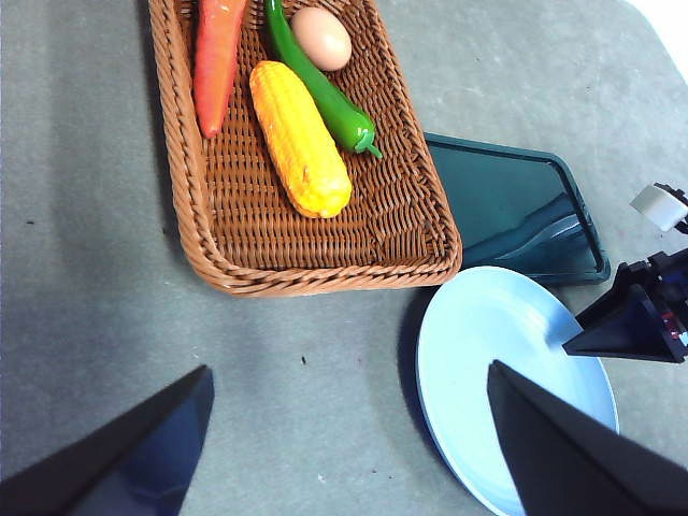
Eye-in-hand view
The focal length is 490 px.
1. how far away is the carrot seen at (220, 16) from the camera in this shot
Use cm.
The camera is 35.2 centimeters from the carrot seen at (220, 16).
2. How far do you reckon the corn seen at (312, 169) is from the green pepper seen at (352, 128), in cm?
I'd say 7.4 centimeters.
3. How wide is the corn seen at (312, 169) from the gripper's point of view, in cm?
Maybe 4.3 centimeters.
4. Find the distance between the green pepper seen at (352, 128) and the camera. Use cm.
I'd say 38.2 centimeters.
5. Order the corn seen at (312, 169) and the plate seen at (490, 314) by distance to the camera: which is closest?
The corn, it seems.
